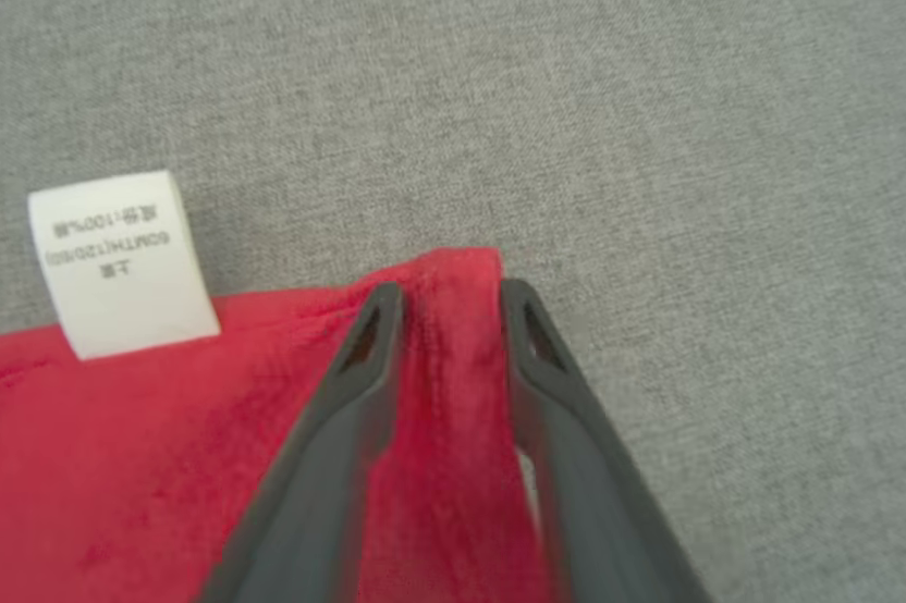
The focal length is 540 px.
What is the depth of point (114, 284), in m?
0.092
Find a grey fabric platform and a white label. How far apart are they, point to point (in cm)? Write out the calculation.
Grey fabric platform: pixel (689, 78), depth ≈ 13.6 cm
White label: pixel (109, 225), depth ≈ 8.9 cm
Difference in the image plane ≈ 12.7 cm
Depth difference = 13.6 - 8.9 = 4.7 cm
Distance = √(difference in the image plane² + depth difference²) = √(12.7² + 4.7²) = 13.5 cm
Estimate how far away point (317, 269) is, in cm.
11.5
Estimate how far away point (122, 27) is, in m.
0.127
